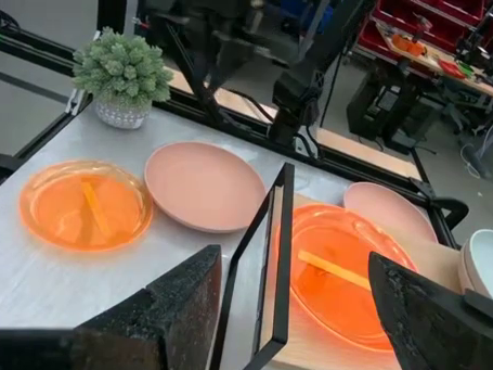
Estimate how much forward motion is left before the fingertips draw level with the translucent orange plate @ (x=85, y=201).
Options: 32.6 cm | 20.4 cm | 83.7 cm | 52.3 cm
32.6 cm
Would the gripper have to move left or right to meet the translucent orange plate @ (x=85, y=201)?
Options: right | left
left
